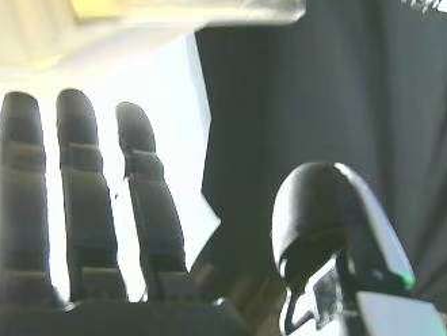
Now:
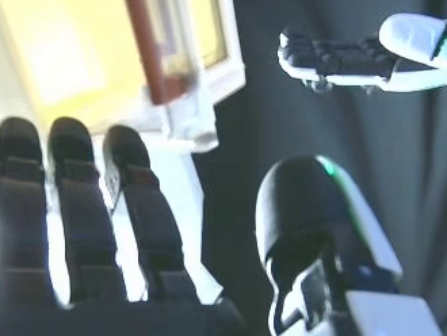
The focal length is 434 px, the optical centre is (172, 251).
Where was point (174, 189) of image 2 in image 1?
[181, 111]
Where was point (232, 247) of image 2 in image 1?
[233, 181]
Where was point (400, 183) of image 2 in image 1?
[418, 129]
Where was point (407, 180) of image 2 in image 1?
[425, 126]
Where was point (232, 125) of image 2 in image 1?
[249, 47]
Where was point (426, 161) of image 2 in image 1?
out of view
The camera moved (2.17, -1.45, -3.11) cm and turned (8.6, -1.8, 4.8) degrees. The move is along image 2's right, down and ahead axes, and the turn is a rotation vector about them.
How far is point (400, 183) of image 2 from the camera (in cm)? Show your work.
Same point in image 1: (418, 129)
Lens distortion: too large to triangulate
Depth ≈ 85.5 cm
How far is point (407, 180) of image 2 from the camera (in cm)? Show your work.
Same point in image 1: (425, 126)
Lens distortion: too large to triangulate
Depth ≈ 84.6 cm
